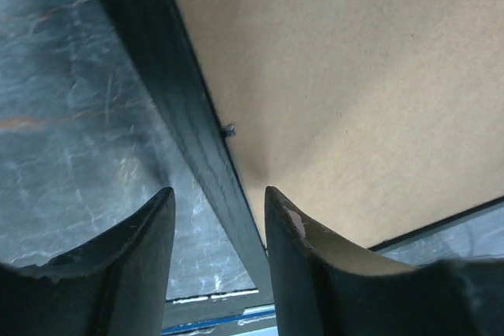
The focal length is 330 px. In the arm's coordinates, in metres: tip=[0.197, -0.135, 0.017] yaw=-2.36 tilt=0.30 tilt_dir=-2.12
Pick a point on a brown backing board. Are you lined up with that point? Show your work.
Brown backing board: pixel (373, 64)
Spot straight below the gripper: (212, 178)
Offset right in the image ≈ 0.066 m
Offset up in the image ≈ 0.050 m
Image right, in the arm's axes = (cos(yaw), sin(yaw)) = (cos(-2.36), sin(-2.36)) = (-0.710, -0.704)
Image up, in the arm's axes = (-sin(yaw), cos(yaw)) = (0.704, -0.710)
Move = offset right * image right + offset up * image up = 0.066 * (-0.710, -0.704) + 0.050 * (0.704, -0.710) = (-0.012, -0.082) m
Goal = tip + move = (0.197, -0.135) + (-0.012, -0.082) = (0.185, -0.217) m
Distance to move = sqrt((-0.012)^2 + (-0.082)^2) = 0.083 m
Lined up (within 0.02 m)? 0.083 >= 0.02, so no
